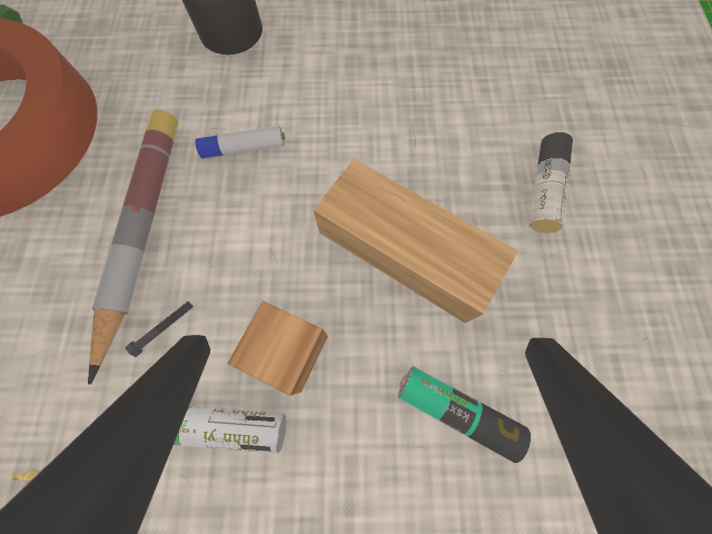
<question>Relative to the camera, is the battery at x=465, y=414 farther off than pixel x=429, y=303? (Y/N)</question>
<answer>N</answer>
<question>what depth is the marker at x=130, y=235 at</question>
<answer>15.5 cm from the camera.</answer>
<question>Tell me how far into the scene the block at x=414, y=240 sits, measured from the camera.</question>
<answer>I'd say 14.0 cm.</answer>
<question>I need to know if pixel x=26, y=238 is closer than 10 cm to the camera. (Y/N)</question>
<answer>N</answer>
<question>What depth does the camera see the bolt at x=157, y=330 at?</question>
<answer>It's roughly 14.9 cm from the lens.</answer>
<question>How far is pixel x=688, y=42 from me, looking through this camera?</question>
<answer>It's 20.4 cm away.</answer>
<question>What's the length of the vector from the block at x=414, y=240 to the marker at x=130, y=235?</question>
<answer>12.9 cm</answer>
